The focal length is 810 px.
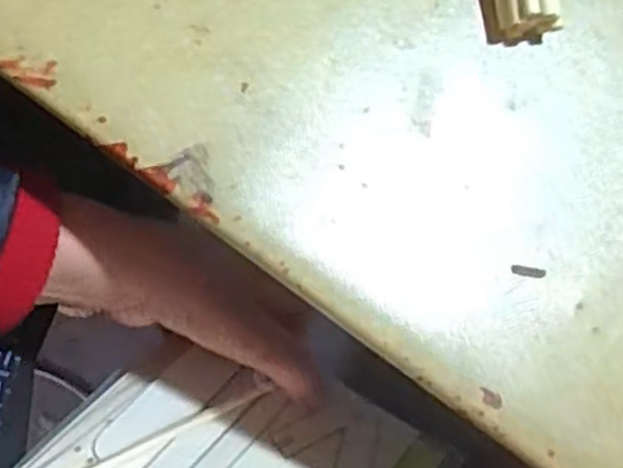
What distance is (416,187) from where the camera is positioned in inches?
11.05

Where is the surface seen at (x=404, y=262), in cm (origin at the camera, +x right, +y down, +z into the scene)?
(2.9, 0.9, 27.6)

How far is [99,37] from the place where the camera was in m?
0.27

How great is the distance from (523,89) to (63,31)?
0.522 feet

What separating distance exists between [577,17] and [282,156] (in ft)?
0.38

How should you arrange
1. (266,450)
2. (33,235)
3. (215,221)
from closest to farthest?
(215,221), (33,235), (266,450)

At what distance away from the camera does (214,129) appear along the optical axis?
269 mm

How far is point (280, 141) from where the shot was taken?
0.897 feet

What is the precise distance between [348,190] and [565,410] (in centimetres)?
9.7

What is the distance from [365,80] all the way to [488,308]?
86 mm

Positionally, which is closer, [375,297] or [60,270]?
[375,297]

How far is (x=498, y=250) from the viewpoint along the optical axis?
11.08 inches

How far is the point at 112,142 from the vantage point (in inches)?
10.36

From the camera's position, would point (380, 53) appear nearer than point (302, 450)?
Yes

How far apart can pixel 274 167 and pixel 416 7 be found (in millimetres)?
77

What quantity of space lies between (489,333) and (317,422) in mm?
138

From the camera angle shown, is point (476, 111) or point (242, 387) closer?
point (476, 111)

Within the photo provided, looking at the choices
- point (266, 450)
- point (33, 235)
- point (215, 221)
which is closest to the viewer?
point (215, 221)

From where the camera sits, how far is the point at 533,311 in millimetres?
279

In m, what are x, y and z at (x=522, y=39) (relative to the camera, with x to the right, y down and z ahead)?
(0.072, -0.068, 0.292)

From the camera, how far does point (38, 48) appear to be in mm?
261

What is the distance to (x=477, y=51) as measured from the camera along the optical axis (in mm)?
289

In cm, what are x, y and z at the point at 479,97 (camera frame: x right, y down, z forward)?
(5.6, -4.7, 28.7)
